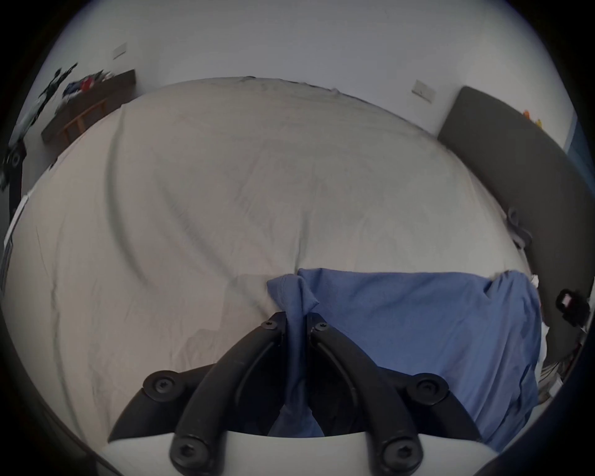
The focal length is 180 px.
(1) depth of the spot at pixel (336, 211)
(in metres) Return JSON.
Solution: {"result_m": 0.167}
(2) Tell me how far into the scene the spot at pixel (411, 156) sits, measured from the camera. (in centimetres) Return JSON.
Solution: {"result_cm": 33.7}
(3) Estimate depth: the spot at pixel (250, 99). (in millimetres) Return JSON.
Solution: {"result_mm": 373}
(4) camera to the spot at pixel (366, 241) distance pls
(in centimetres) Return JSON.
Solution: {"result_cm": 15.3}
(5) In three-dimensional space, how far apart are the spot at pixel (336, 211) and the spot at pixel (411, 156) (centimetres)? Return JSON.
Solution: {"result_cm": 33.7}
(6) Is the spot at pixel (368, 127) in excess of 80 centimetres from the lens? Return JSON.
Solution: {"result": false}
